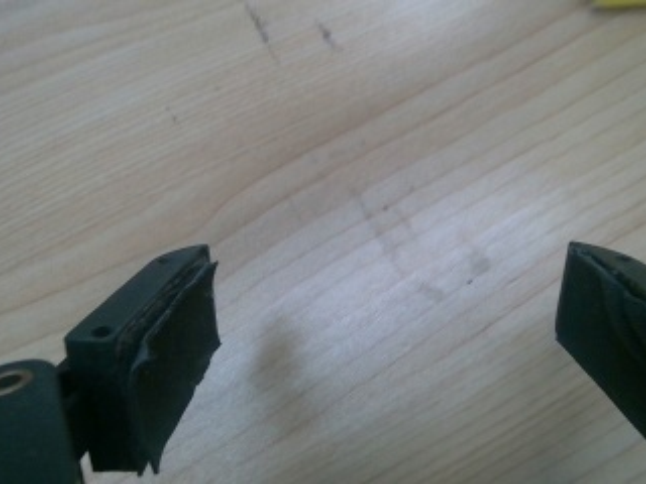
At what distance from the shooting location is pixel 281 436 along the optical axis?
4.58 inches

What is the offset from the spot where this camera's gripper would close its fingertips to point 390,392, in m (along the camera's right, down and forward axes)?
(0.004, 0.033, 0.003)

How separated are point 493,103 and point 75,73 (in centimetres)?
15.5

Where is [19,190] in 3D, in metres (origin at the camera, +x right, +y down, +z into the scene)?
(-0.105, -0.018, 0.155)

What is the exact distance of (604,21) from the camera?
0.489 ft

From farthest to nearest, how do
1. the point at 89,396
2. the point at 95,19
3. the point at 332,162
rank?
1. the point at 95,19
2. the point at 332,162
3. the point at 89,396

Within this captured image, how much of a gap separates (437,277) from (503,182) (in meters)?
0.04

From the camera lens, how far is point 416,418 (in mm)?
113

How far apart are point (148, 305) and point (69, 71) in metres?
0.14

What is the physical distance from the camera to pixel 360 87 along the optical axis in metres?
0.15

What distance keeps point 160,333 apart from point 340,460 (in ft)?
0.21

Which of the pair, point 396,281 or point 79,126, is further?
point 79,126

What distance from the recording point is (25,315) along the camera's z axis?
5.45 inches

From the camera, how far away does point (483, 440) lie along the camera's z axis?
0.358 feet

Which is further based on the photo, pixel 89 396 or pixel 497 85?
pixel 497 85

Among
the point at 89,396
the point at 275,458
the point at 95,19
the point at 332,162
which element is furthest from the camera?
the point at 95,19

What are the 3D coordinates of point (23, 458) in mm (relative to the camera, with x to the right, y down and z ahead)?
(-34, 24, 50)

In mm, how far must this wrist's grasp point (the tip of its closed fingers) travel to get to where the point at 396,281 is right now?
16

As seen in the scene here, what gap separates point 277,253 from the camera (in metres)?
0.13

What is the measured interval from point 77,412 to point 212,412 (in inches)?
2.36

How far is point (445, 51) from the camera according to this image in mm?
153

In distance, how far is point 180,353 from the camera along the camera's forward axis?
0.264 feet

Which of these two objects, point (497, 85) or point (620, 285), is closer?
point (620, 285)

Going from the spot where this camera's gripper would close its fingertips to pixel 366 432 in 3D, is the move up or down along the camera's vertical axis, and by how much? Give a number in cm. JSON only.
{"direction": "down", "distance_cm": 4.2}

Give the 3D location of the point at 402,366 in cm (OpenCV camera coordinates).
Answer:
(2.2, 3.4, 11.8)

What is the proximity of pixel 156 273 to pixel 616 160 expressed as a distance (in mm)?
134

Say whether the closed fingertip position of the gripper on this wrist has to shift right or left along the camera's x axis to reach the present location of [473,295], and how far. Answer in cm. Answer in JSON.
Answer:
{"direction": "right", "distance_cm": 2.8}
